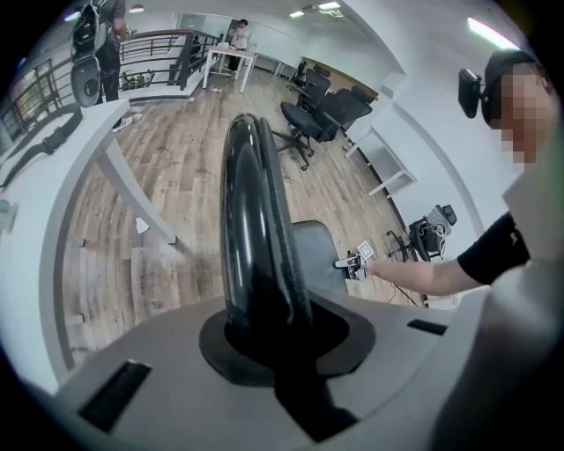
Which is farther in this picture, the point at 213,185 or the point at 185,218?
the point at 213,185

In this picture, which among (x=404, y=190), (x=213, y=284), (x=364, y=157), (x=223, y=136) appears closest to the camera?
(x=213, y=284)

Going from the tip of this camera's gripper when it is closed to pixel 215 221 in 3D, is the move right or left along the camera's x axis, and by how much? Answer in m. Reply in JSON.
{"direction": "left", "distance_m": 0.459}

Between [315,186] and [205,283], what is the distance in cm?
137.5

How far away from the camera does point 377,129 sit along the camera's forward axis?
7.602 feet

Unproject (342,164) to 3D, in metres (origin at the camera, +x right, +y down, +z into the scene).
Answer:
(1.016, -1.031, 2.055)

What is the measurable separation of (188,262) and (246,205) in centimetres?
83.1

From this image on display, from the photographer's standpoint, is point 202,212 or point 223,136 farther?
point 223,136

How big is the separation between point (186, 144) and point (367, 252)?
5.263 feet

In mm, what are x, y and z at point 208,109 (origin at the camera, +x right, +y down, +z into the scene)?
(-975, -1498, 1270)

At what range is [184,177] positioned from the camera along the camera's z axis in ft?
2.77

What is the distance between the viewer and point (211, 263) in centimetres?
71.7

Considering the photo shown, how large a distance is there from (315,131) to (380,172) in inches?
96.45

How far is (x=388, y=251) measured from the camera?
5.297 feet

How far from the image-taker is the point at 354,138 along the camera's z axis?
9.329 ft

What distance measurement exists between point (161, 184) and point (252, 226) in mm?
1139

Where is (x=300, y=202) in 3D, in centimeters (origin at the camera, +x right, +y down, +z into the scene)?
(17.3, -21.4, 126.8)

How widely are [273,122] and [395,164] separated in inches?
103.63

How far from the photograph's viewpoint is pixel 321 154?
1.87m

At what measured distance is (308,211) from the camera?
1.26 meters

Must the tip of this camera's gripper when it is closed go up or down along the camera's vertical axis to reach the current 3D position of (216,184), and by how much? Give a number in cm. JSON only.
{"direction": "up", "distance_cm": 36.1}

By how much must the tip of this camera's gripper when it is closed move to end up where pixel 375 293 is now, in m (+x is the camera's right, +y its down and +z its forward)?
(1.011, 0.715, 1.077)

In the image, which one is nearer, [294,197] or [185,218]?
[185,218]

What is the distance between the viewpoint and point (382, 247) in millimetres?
1587

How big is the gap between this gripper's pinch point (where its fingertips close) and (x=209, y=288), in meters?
0.76

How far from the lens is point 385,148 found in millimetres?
2320

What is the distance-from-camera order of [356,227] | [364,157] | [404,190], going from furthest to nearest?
[364,157], [404,190], [356,227]
